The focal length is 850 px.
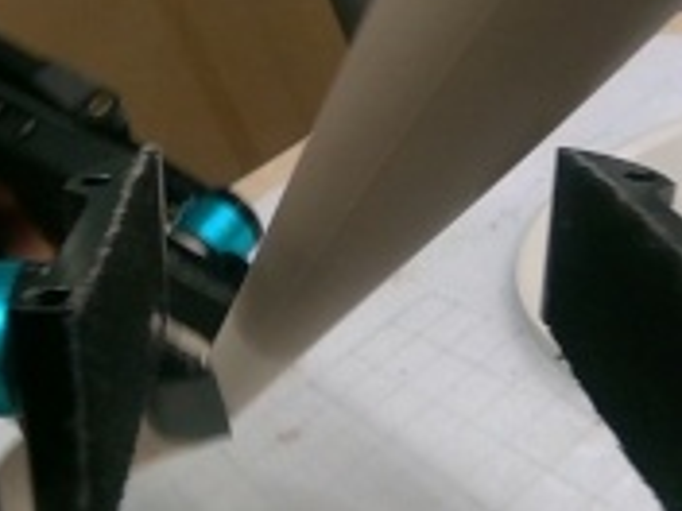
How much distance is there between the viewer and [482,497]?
0.285 m

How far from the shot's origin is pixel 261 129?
6.140 ft

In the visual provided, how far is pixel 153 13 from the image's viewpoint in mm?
1660

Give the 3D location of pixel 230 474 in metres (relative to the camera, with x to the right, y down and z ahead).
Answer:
(-0.045, 0.087, 0.342)

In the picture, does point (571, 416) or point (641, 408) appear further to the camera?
point (571, 416)

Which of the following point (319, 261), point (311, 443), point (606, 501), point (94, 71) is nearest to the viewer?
point (319, 261)

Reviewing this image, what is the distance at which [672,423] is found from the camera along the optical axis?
86 mm

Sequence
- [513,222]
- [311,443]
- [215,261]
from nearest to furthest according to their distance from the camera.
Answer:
1. [215,261]
2. [311,443]
3. [513,222]

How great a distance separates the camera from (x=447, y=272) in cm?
40.6

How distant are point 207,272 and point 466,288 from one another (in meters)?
0.243

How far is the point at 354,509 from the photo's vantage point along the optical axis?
302 mm

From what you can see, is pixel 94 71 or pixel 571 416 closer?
pixel 571 416

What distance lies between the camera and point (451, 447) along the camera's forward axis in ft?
1.015

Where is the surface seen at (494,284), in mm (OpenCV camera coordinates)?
(67, 12, 385)

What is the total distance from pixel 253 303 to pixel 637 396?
2.65 inches

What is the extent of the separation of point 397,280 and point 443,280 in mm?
26

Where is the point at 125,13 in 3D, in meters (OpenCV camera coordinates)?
(-0.432, -0.486, 1.629)

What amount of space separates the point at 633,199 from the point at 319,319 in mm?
60

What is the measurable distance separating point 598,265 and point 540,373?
234 millimetres

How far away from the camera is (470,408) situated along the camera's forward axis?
322 millimetres

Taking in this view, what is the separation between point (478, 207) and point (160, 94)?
1.378 meters

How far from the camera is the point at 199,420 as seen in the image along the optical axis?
0.511 feet

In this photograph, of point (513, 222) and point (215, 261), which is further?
point (513, 222)
